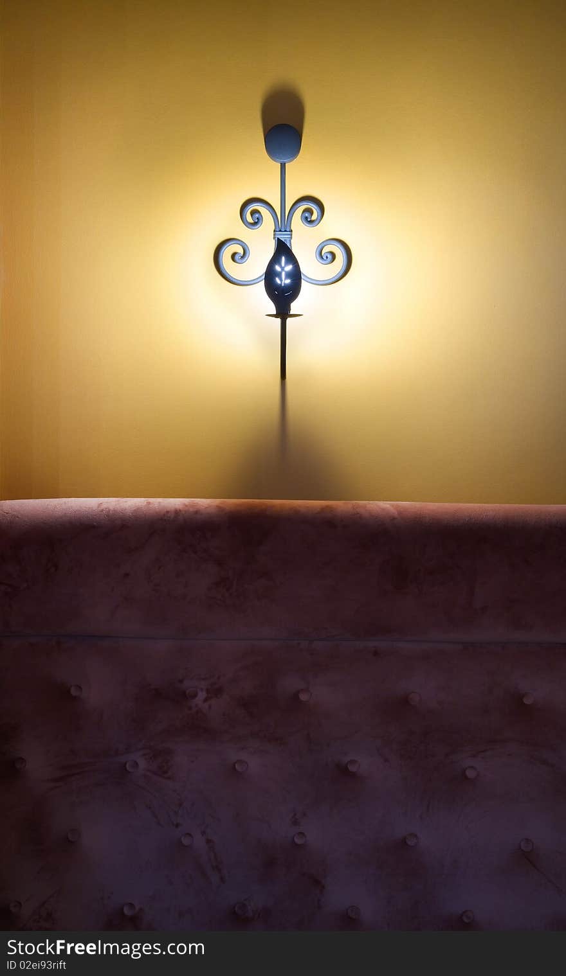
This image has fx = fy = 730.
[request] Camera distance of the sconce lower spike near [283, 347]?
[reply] 144 cm
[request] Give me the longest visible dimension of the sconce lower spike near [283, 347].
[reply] 12 cm
